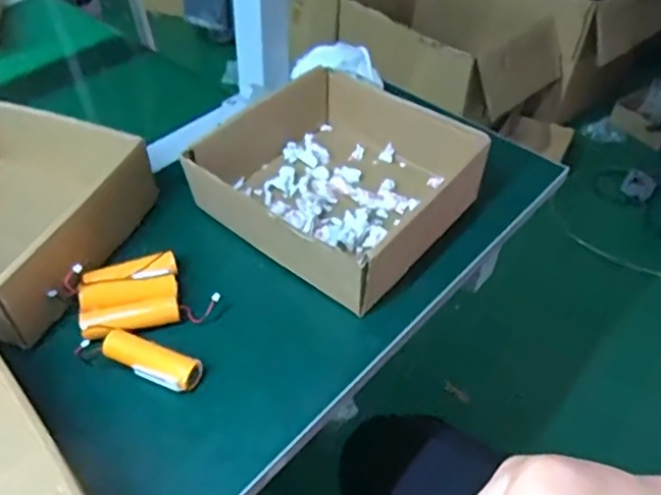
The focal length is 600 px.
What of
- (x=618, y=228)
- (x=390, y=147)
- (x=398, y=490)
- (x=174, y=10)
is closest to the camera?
(x=390, y=147)

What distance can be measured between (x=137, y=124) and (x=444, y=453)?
76.7 cm

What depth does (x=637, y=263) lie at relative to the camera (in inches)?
62.24

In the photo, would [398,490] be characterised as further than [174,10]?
No

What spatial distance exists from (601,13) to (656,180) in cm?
52.7

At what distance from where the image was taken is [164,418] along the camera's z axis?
430 millimetres

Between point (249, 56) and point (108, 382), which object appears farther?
point (249, 56)

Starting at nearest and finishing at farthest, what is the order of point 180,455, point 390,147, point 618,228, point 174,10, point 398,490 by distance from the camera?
point 180,455 → point 390,147 → point 398,490 → point 618,228 → point 174,10

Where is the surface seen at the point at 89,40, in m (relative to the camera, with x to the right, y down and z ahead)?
(-0.384, -0.330, 0.961)

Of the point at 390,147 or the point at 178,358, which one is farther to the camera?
the point at 390,147

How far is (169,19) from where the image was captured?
2.287 meters

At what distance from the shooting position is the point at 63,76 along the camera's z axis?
1.001 metres

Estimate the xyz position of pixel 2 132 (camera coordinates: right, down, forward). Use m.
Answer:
(-0.316, -0.111, 0.583)

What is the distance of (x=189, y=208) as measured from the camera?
1.796 feet

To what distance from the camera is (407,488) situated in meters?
0.679

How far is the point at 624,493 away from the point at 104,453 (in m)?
0.318

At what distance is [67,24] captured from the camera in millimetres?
938

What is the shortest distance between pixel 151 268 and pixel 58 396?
0.115 m

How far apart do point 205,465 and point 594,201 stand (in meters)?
1.537

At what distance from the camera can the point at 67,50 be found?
971 mm

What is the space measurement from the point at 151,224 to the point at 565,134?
1616 mm

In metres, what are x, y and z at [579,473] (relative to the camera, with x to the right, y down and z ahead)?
(0.105, 0.095, 0.254)

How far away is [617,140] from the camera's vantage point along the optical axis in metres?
1.952
